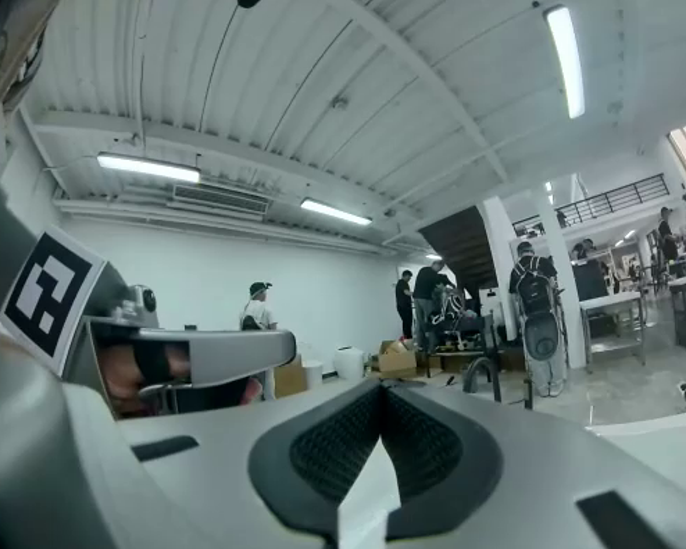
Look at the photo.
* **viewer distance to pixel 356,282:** 4.50 metres
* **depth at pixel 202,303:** 2.86 metres
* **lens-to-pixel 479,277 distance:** 4.23 metres
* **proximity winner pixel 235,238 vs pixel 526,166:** pixel 526,166
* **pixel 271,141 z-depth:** 1.98 metres
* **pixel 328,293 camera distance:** 4.07 metres
